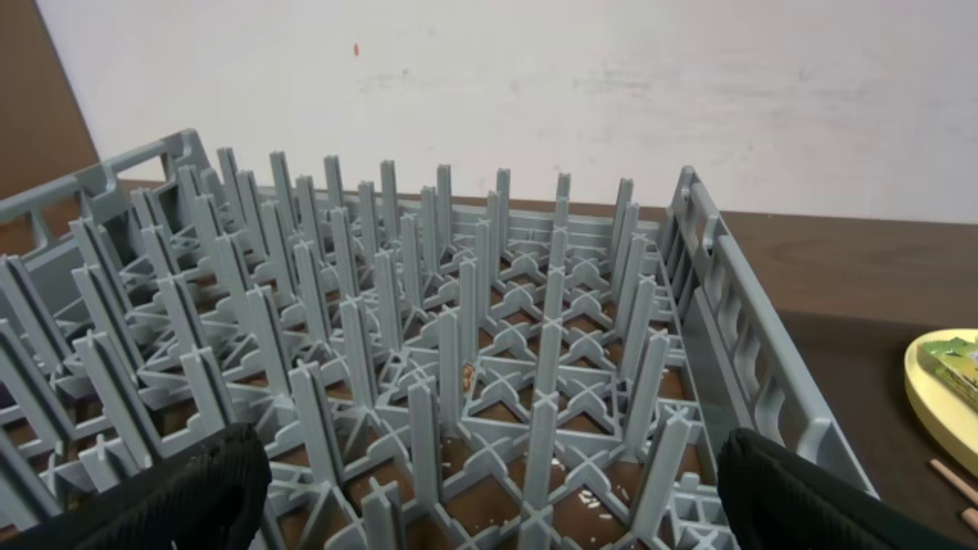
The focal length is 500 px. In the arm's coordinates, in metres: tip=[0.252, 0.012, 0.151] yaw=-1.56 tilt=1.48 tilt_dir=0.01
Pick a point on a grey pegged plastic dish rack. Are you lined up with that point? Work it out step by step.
Grey pegged plastic dish rack: at (460, 352)
Where the gripper would land if lowered straight down: below the image
Offset right in the image ≈ -0.013 m
Offset up in the image ≈ 0.143 m
Image right, in the arm's axes = (cos(yaw), sin(yaw)) = (cos(-1.56), sin(-1.56)) = (0.011, -1.000)
Image up, in the arm's axes = (-sin(yaw), cos(yaw)) = (1.000, 0.011)
Move = offset right * image right + offset up * image up = -0.013 * (0.011, -1.000) + 0.143 * (1.000, 0.011) = (0.143, 0.015) m
Target = tip + move = (0.252, 0.012) + (0.143, 0.015) = (0.395, 0.027) m
Length of the move = sqrt(0.143^2 + 0.015^2) = 0.144 m
Lined up (within 0.02 m)? 0.144 >= 0.02, so no
